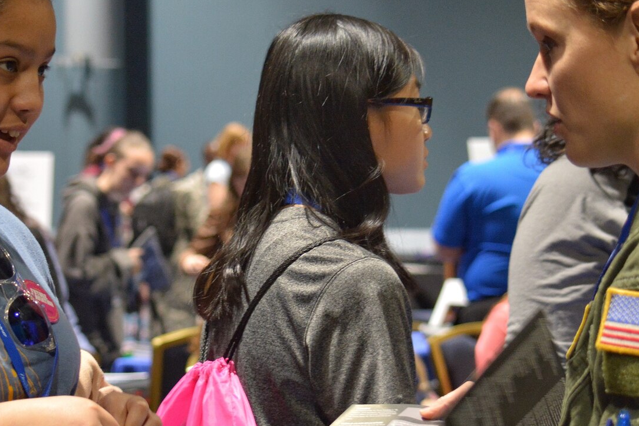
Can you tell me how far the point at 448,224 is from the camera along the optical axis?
4.39 meters

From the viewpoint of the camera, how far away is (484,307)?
4.16 m

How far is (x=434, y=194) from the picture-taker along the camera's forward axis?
888 centimetres

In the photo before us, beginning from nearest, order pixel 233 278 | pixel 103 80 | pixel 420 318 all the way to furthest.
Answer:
pixel 233 278 → pixel 420 318 → pixel 103 80

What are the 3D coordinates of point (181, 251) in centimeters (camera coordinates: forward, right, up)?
(674, -94, -26)

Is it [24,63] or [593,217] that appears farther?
[593,217]

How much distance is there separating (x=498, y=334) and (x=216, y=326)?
138 centimetres

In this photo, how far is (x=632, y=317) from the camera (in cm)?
94

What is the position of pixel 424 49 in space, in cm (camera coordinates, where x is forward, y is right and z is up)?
(893, 92, 145)

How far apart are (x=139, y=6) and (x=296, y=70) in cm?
833

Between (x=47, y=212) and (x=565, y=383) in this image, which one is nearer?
(x=565, y=383)

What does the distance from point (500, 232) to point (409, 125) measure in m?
2.66

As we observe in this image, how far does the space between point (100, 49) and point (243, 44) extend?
1336 mm

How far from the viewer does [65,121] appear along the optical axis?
9.29m

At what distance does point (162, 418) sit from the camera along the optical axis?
1.52 meters

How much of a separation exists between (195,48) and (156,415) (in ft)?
27.6

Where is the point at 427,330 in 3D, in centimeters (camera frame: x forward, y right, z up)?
(447, 48, -53)

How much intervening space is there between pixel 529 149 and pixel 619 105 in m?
1.61

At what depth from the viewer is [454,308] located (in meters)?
4.34

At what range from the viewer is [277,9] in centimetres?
933

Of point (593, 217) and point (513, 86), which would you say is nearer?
point (593, 217)

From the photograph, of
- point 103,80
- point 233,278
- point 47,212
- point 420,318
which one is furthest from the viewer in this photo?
point 103,80

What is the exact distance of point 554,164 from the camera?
241 cm
